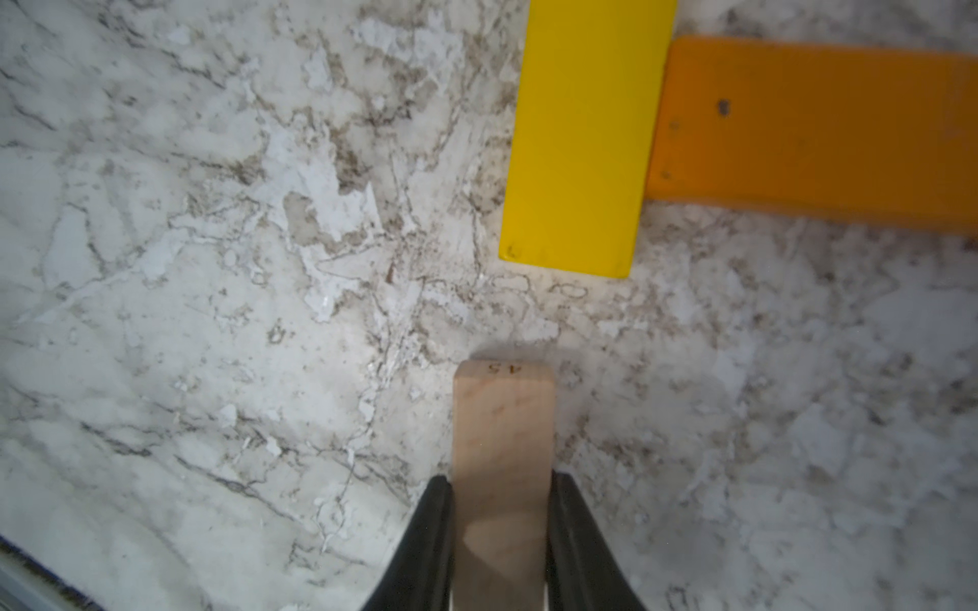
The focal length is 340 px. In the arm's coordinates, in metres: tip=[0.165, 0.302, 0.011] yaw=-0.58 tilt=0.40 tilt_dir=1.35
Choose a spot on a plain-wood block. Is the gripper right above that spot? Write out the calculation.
Plain-wood block: at (502, 417)
Going straight down, the gripper lands at: (493, 498)
Error right in the picture: about 0.004 m
Error up in the picture: about 0.027 m
Picture right, in the arm's axes = (cos(yaw), sin(yaw)) = (cos(-0.58), sin(-0.58)) = (0.836, -0.548)
Picture up, in the arm's axes = (-sin(yaw), cos(yaw)) = (0.548, 0.836)
Move = error right * picture right + error up * picture up = 0.004 * (0.836, -0.548) + 0.027 * (0.548, 0.836) = (0.018, 0.020) m
New position = tip + move = (0.165, 0.302) + (0.018, 0.020) = (0.183, 0.322) m
Distance to move = sqrt(0.018^2 + 0.020^2) = 0.027 m
Lined up (within 0.02 m)? 0.027 >= 0.02, so no
